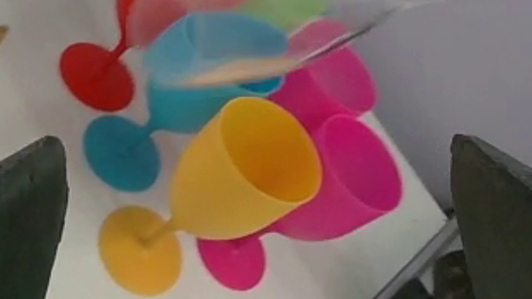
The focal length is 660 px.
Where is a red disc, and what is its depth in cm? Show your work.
Location: (94, 73)
Opposite edges: (67, 47), (126, 106)
Apparent size = sqrt((126 - 67)**2 + (106 - 47)**2) = 83 px
True size ~ 7.5 cm
Depth = focal length * true size / apparent size = 660 * 7.5 / 83 = 59.6 cm
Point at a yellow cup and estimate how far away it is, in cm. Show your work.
Location: (221, 197)
Opposite edges: (173, 213), (303, 129)
Apparent size = sqrt((303 - 173)**2 + (213 - 129)**2) = 155 px
True size ~ 10.6 cm
Depth = focal length * true size / apparent size = 660 * 10.6 / 155 = 45.1 cm
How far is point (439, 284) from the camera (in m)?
0.57
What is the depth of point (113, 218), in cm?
52.5
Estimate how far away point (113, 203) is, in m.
0.54
